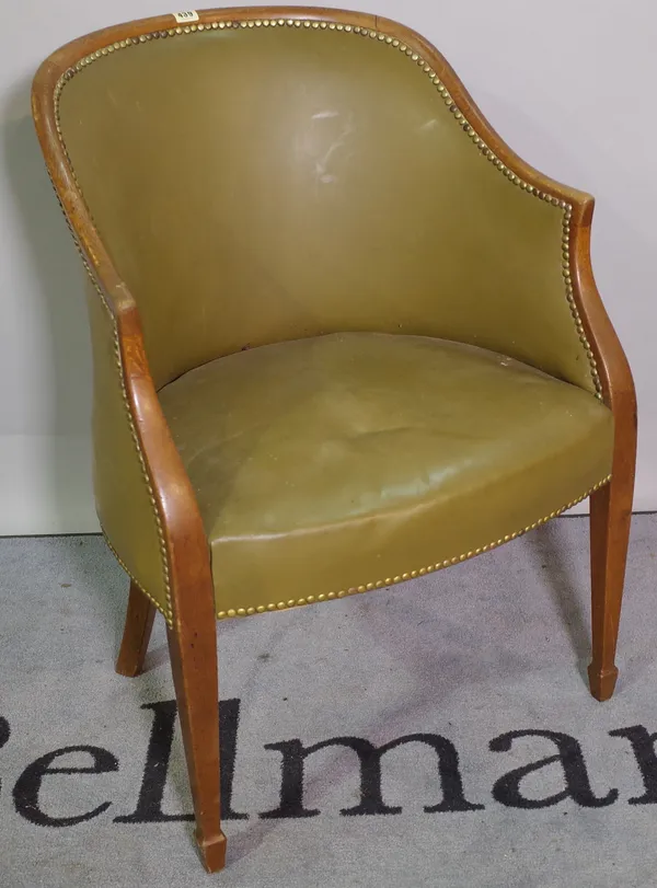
Q: The point at column 106, row 630 — depth? Tell me briefly.
A: That's 2.30 meters.
Q: Estimate the camera's range to the seat cushion at pixel column 373, row 461. Tell me briefly.
A: Close to 1.84 meters.
Q: Please verify whether the lens is less than 3 meters from the point at column 459, row 354. Return a boolean.
A: true
Q: Distance from the seat cushion at pixel column 373, row 461 to the point at column 25, row 240? Tell me briefly.
A: The distance is about 0.74 meters.
Q: How far is it from the point at column 106, row 630 over to the point at column 615, row 159? Tell me briefly.
A: About 1.00 meters apart.
